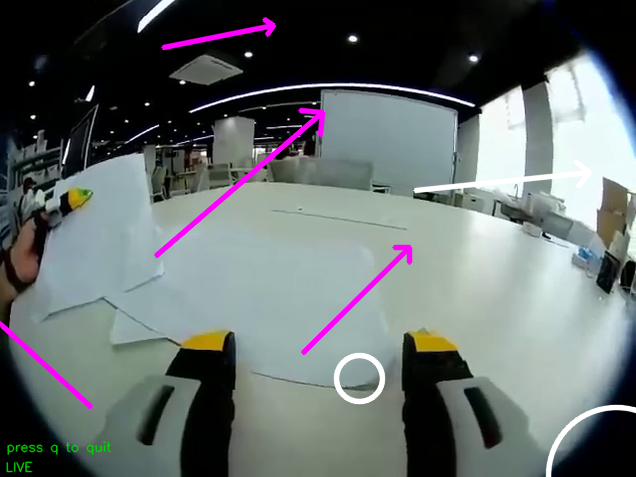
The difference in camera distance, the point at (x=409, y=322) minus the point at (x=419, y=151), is -965 millimeters.
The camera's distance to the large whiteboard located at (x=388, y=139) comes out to 1126 millimeters.
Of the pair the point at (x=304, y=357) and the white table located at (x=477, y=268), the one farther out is the white table located at (x=477, y=268).
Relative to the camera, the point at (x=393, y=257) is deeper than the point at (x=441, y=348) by 184 millimeters.
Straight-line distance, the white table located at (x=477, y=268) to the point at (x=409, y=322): 184 millimeters.
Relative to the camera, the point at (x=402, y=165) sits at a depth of 1166 millimeters.
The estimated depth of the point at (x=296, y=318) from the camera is 152 millimeters.
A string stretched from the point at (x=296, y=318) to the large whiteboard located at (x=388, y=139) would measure 1269 millimeters.
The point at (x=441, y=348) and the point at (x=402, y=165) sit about 1291 millimeters from each other.
